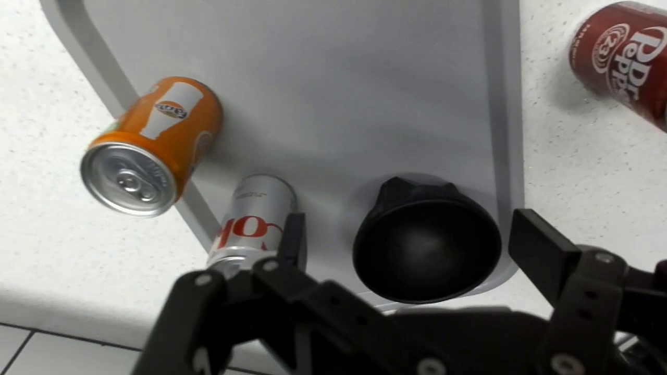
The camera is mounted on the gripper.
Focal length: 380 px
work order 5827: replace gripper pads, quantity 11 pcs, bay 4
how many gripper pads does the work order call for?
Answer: it calls for 11 pcs.
How far from the camera would you say the orange can at (166, 125) is (millimeters)? Use a full sentence.
Answer: Measured from the camera, the orange can at (166, 125) is 233 millimeters away.
Camera-to-tray at (338, 103) range (millimeters)? Use a full sentence.
Answer: The distance between the camera and the tray at (338, 103) comes out to 305 millimeters.
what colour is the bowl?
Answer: the bowl is black.
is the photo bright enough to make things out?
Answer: yes, it's lit well enough to make things out, though the gripper at the bottom is quite dark.
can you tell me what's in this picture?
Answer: a robot gripper is over a pale speckled counter with a grey tray, a black bowl and a few soda cans.
